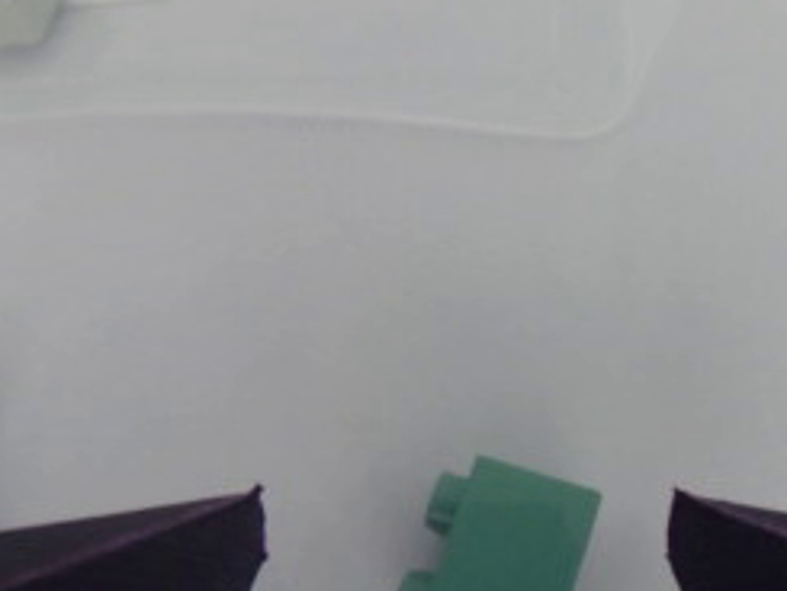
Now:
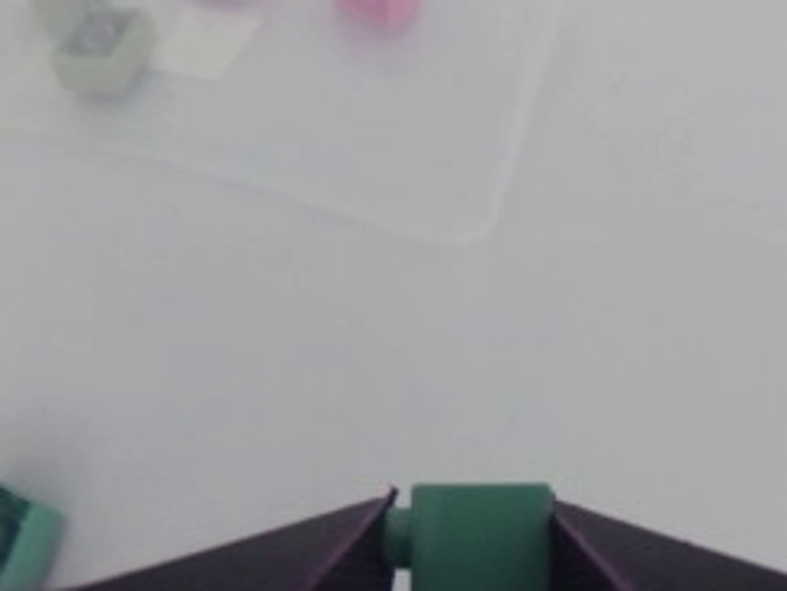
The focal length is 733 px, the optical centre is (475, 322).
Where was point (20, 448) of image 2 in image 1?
out of view
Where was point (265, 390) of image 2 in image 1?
[245, 291]
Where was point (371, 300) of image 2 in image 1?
[407, 175]
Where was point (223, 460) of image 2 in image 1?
[177, 386]
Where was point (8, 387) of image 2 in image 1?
out of view
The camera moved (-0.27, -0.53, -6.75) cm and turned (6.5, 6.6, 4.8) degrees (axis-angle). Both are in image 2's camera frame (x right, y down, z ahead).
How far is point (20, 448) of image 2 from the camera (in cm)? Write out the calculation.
In image 1: out of view, so can't triangulate
Depth ≈ 19.3 cm
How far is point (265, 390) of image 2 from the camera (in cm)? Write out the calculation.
In image 1: (245, 291)
Lens distortion: too large to triangulate
Depth ≈ 20.8 cm
